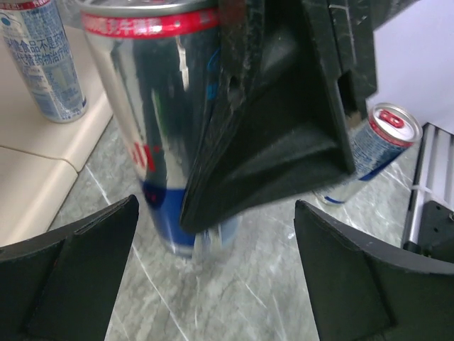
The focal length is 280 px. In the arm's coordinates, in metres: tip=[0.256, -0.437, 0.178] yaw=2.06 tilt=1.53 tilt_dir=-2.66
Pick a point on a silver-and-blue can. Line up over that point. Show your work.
Silver-and-blue can: at (154, 47)
Going straight down, the gripper lands at: (215, 205)
Error right in the image ≈ -0.032 m
Error up in the image ≈ 0.001 m
Image right, in the arm's axes = (cos(yaw), sin(yaw)) = (cos(2.06), sin(2.06)) = (-0.470, 0.883)
Image up, in the arm's axes = (-sin(yaw), cos(yaw)) = (-0.883, -0.470)
Move = error right × image right + error up × image up = -0.032 × (-0.470, 0.883) + 0.001 × (-0.883, -0.470) = (0.014, -0.029) m
Target = tip + move = (0.256, -0.437) + (0.014, -0.029) = (0.270, -0.466) m
Distance to move = √(0.014² + (-0.029)²) = 0.032 m
Lined up before the move (within 0.02 m)? 0.032 ≥ 0.02, so no
